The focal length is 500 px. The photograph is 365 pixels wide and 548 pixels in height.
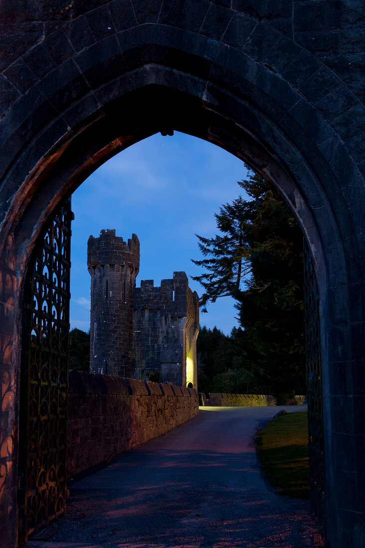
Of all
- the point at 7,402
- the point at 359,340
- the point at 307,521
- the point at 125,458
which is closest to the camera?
the point at 359,340

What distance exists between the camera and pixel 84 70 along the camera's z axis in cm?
384

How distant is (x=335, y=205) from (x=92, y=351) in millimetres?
24061

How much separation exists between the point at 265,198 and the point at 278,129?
51.4 ft

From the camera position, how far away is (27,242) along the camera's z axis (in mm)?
4105

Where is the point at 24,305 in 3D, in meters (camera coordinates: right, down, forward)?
(-1.34, 0.26, 4.25)

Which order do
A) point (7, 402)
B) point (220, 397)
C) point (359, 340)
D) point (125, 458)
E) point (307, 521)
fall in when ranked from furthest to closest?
point (220, 397), point (125, 458), point (307, 521), point (7, 402), point (359, 340)

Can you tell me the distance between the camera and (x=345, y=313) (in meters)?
3.24

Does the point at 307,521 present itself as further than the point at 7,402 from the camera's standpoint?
Yes

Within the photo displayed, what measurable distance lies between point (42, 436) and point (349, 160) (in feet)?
11.3

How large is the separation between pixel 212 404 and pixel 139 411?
1738 cm

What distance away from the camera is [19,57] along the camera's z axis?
3945 mm

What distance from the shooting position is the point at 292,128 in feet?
11.6

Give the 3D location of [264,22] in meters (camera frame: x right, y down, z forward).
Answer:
(0.60, -1.86, 3.70)

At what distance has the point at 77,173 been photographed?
4316 millimetres

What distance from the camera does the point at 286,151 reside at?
3600 millimetres

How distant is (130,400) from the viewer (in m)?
9.89

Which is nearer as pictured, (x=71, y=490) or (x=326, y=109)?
(x=326, y=109)

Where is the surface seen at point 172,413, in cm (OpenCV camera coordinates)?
(-29, 393, 1410)

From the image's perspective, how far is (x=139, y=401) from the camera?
10609mm

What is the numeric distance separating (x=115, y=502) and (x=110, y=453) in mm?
3190

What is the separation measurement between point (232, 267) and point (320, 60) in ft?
78.4

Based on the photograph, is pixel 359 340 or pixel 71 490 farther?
pixel 71 490
